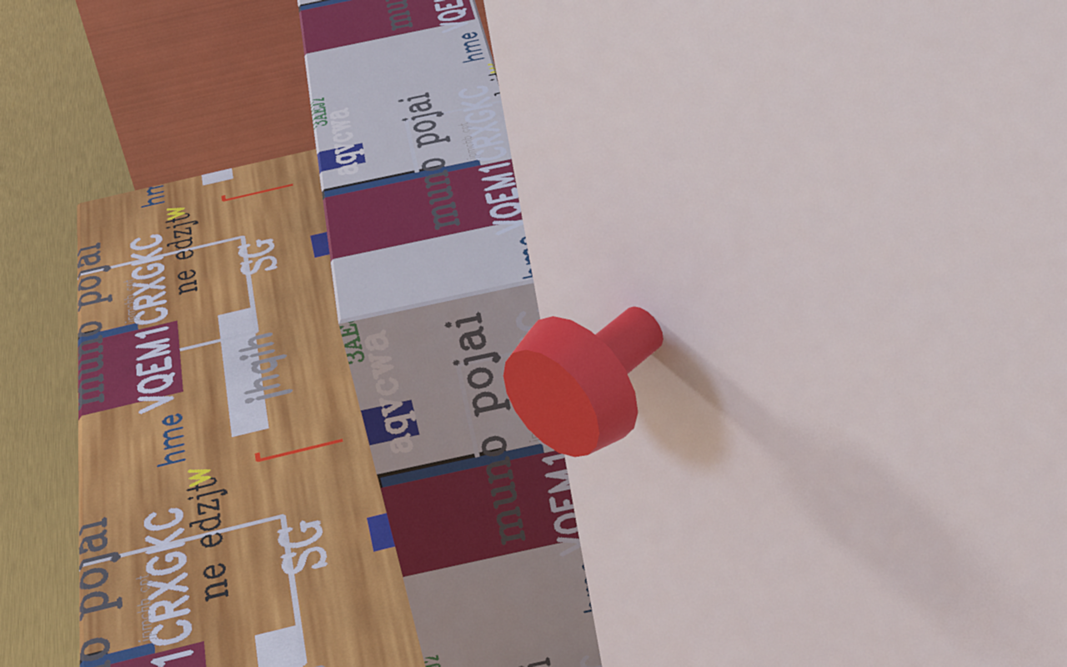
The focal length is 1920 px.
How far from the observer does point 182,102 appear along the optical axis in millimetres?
1222

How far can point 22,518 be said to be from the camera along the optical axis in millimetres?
2127

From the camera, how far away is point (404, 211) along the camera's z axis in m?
0.553

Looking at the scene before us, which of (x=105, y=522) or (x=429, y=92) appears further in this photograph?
(x=105, y=522)

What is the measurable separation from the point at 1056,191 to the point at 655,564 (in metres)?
0.157

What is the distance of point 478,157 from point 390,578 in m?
0.159

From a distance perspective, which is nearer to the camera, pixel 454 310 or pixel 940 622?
pixel 940 622

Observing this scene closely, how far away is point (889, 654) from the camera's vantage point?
1.246ft

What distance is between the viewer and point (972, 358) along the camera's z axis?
32.1 centimetres

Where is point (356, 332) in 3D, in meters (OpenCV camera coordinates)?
(-0.047, 0.000, 0.515)

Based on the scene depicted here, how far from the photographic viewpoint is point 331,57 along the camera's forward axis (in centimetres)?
64.1

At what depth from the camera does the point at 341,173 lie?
0.576 m

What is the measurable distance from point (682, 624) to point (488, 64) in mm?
250

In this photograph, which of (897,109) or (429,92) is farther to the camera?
(429,92)

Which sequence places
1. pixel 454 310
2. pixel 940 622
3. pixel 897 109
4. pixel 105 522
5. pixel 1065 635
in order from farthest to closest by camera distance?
pixel 105 522 → pixel 454 310 → pixel 940 622 → pixel 1065 635 → pixel 897 109

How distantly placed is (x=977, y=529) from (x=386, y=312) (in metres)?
0.212

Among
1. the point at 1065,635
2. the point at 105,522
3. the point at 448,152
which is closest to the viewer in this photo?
the point at 1065,635

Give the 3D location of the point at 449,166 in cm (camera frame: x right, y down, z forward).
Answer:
(-2.5, -5.0, 57.0)

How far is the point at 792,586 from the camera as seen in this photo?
390mm

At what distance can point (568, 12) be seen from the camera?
1.129ft

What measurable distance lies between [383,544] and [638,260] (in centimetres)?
31.8

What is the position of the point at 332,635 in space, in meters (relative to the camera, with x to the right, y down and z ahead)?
(-0.066, 0.099, 0.632)

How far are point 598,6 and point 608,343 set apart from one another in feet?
0.219
